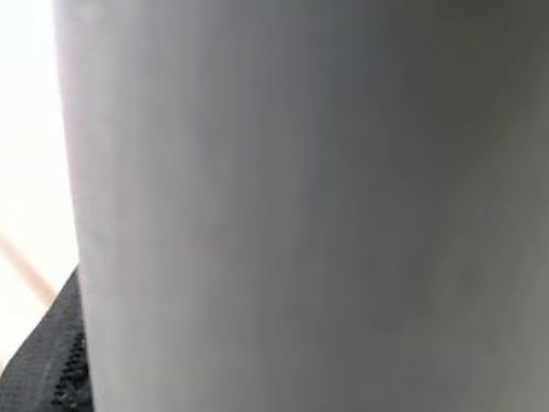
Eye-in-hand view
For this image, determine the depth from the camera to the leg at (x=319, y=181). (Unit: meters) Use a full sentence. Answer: In camera coordinates, the leg at (x=319, y=181) has a depth of 0.048 meters.
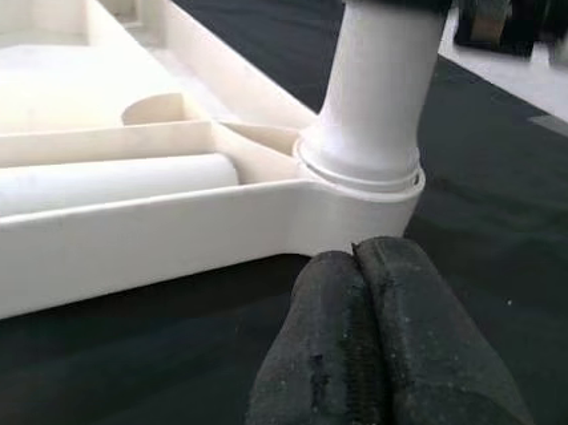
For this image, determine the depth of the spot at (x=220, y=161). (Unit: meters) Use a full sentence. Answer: In camera coordinates, the spot at (x=220, y=161) has a depth of 0.237 meters.
